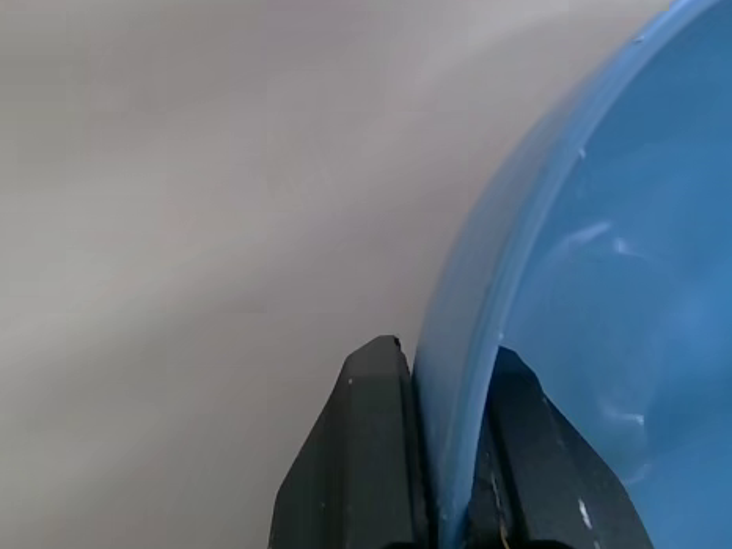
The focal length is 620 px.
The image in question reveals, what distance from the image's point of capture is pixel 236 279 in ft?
0.43

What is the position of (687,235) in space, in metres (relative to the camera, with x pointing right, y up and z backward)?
(0.064, 0.008, -0.123)

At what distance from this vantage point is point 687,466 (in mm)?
128

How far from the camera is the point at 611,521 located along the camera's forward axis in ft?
0.20

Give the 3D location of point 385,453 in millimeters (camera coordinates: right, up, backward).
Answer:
(2, -19, -65)

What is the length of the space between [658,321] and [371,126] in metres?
0.08

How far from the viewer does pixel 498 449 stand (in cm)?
6.6

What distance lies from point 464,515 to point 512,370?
2.0 centimetres

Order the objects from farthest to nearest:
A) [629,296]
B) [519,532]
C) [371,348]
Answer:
[629,296], [371,348], [519,532]

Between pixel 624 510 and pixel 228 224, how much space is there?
97 millimetres

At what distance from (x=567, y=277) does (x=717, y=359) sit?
4.1 centimetres

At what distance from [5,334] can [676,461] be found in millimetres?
136

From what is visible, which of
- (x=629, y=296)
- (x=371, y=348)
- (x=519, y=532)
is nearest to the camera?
(x=519, y=532)

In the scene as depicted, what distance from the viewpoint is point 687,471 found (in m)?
0.13

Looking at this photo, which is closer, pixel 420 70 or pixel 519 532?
pixel 519 532

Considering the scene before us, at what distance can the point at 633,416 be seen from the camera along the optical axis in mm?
123

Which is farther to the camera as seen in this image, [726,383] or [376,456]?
[726,383]

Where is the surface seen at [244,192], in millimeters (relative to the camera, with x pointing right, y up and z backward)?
(-27, 18, -135)

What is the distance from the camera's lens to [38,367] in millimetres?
117

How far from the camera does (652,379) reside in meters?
0.12

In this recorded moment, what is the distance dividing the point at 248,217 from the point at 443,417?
0.08 metres

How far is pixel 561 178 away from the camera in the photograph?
6.1 centimetres

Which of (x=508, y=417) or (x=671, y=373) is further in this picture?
(x=671, y=373)
